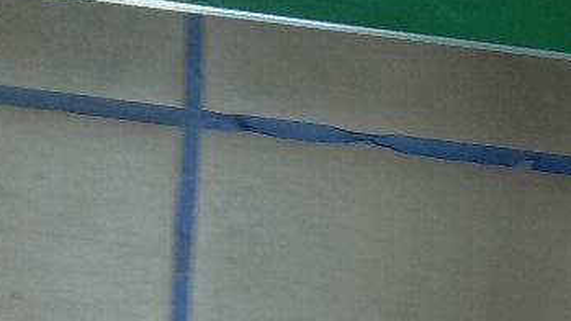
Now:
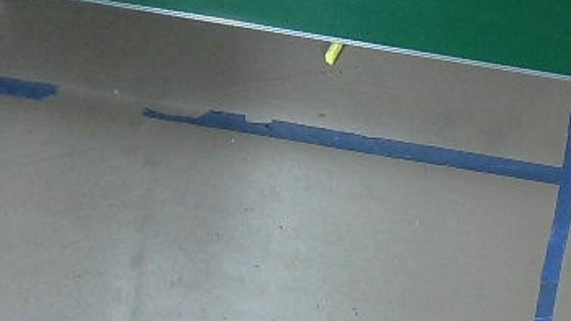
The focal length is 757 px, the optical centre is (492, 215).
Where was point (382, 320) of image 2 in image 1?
[13, 283]
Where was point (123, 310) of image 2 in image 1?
out of view
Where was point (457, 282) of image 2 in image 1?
[86, 239]
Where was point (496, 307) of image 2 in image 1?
[131, 264]
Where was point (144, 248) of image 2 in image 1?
out of view
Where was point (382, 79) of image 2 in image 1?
out of view
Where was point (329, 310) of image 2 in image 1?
out of view
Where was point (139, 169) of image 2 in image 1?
out of view
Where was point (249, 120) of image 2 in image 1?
out of view
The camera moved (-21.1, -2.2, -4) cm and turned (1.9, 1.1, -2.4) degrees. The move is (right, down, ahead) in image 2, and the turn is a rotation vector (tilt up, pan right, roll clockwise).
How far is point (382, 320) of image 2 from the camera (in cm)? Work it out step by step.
Same point in image 1: (13, 283)
Lens distortion: small
Corrected for the turn = (13, 283) rotated by (-1.9, -1.1, 2.4) degrees = (-12, 289)
Shift in x = -12 − 382 = -394 px
Pixels from centre = -12 − 492 = -504 px
Depth = (focal length × move right − pixels from centre × move ahead) ÷ shift = (757 × (-21.1) − (-504) × (-4)) ÷ (-394) = (-15972.7 − 2016) ÷ (-394) = -17988.7 ÷ (-394) = 45.7 cm
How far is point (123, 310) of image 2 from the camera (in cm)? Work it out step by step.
Same point in image 1: out of view, so can't triangulate
Depth ≈ 45.9 cm
